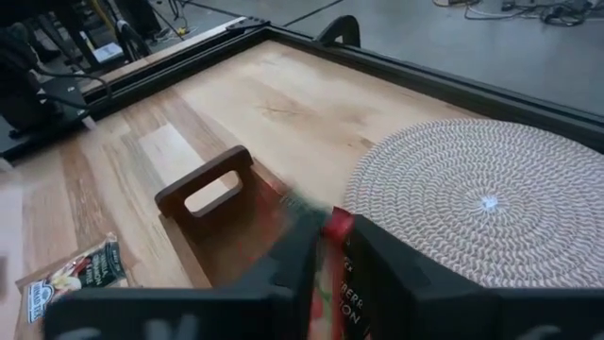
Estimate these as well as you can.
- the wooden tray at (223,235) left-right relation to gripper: left
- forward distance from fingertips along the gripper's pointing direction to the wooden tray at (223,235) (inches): 4.1
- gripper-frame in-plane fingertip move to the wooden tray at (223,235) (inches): left by 2.8; down by 2.8
